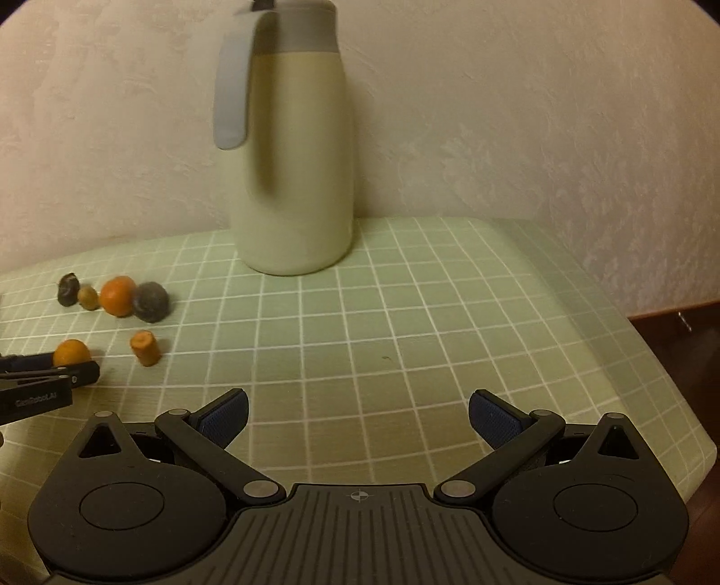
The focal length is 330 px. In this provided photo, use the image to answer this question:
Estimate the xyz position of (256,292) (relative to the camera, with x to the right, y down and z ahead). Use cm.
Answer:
(-9.4, -1.8, 32.1)

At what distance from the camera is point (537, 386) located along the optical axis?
0.785 feet

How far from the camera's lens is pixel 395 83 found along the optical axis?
1.106 feet

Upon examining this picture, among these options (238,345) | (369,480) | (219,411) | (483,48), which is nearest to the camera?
(219,411)

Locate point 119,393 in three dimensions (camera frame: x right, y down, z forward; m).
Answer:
(-0.193, 0.069, 0.224)

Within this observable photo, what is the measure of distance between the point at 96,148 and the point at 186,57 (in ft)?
0.576

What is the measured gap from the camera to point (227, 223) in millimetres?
431

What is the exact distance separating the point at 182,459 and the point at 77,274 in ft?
1.451

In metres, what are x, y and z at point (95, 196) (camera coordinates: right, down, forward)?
(-0.374, -0.165, 0.361)

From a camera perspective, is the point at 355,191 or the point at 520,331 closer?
the point at 520,331

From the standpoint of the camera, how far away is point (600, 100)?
343mm

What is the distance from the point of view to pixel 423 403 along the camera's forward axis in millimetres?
232

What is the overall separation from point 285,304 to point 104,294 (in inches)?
7.49

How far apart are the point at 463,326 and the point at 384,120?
10.53 inches

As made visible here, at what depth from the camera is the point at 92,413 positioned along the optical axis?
20.6cm

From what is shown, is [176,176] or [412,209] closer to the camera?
[176,176]

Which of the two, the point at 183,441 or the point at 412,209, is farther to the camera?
the point at 412,209

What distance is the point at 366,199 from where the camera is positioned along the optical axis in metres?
0.436

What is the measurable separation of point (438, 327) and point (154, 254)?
35.0 centimetres

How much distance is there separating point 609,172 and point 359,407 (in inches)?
22.83

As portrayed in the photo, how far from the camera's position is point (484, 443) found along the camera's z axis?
20.6cm

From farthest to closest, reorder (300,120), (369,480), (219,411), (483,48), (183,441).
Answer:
(483,48)
(300,120)
(369,480)
(219,411)
(183,441)

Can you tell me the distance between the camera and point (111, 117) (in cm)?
29.8
